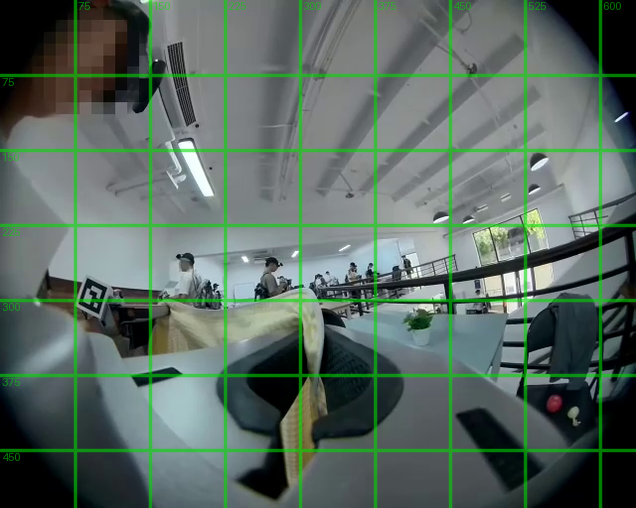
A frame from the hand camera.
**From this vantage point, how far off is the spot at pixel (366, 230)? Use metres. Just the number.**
4.49

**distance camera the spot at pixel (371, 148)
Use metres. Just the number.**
2.94

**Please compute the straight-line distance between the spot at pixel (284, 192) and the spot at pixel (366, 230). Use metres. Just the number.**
2.64

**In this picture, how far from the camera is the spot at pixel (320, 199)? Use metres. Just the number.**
4.21

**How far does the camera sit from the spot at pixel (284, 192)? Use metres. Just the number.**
3.47

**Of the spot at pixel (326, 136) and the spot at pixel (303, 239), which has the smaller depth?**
spot at pixel (326, 136)

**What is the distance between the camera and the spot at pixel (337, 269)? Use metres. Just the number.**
6.24

